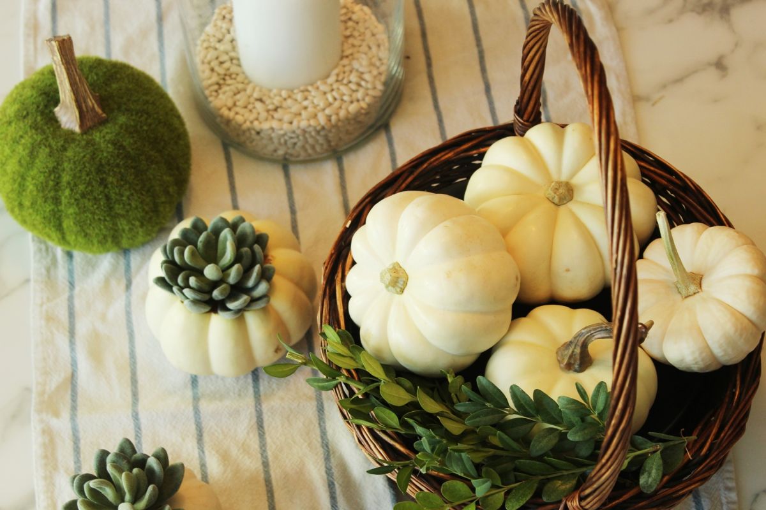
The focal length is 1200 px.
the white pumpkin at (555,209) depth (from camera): 56.0 cm
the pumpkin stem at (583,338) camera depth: 51.1 cm
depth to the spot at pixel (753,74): 72.3 cm
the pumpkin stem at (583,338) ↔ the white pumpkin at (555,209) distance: 7.6 cm
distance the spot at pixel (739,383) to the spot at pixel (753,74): 25.6 cm
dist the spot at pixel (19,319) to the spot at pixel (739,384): 38.2 cm
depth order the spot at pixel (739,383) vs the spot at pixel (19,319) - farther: the spot at pixel (19,319)
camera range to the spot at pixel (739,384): 53.8 cm
